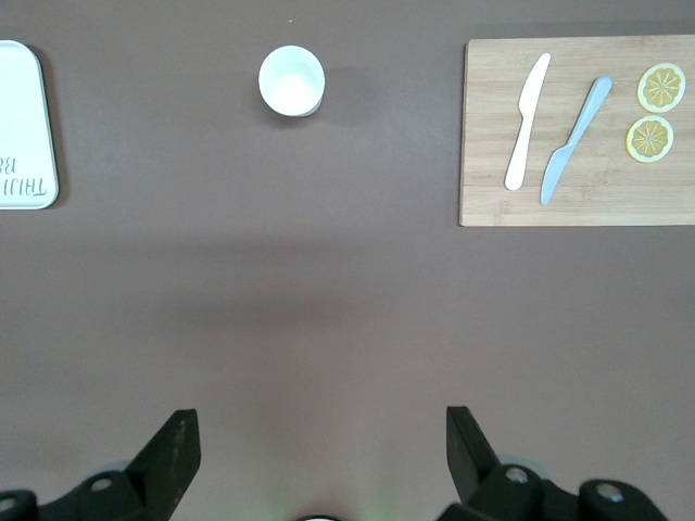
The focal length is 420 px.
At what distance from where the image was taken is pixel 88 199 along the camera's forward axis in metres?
0.594

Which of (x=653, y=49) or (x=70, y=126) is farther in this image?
(x=70, y=126)

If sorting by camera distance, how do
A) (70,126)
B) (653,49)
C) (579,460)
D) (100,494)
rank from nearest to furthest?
1. (100,494)
2. (653,49)
3. (70,126)
4. (579,460)

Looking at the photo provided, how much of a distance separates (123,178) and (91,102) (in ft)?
0.354

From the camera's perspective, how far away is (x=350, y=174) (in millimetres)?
575

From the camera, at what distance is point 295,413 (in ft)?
2.110

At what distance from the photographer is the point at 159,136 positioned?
57.5 cm

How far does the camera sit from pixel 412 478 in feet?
2.157

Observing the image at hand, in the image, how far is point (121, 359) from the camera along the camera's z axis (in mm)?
637

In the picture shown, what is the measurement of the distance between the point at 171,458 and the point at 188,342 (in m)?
0.540

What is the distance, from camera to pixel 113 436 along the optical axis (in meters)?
0.662

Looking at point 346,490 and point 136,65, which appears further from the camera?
point 346,490

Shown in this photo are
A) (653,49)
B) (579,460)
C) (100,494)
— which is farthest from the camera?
(579,460)

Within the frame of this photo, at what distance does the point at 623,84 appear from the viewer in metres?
0.531

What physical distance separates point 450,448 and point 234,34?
576mm

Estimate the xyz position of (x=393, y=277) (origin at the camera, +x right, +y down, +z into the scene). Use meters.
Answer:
(0.062, 0.021, 0.599)

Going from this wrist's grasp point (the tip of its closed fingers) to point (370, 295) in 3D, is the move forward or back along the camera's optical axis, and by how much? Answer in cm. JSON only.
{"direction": "forward", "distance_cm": 44.1}

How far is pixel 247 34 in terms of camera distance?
0.547m

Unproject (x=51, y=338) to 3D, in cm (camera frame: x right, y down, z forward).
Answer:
(-45.5, 11.6, 63.5)

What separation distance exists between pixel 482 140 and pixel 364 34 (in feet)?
0.679

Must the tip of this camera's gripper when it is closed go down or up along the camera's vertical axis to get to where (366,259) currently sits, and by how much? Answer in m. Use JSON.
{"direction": "up", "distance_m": 0.063}

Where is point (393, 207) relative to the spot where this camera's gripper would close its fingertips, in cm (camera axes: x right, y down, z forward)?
(7.1, -13.5, 41.7)

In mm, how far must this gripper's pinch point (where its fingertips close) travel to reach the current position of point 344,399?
496

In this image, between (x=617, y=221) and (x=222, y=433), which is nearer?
(x=617, y=221)

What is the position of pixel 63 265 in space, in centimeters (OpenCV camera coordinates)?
(-42.2, 0.5, 61.3)

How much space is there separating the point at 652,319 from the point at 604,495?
63.0 cm

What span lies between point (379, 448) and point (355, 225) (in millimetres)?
349
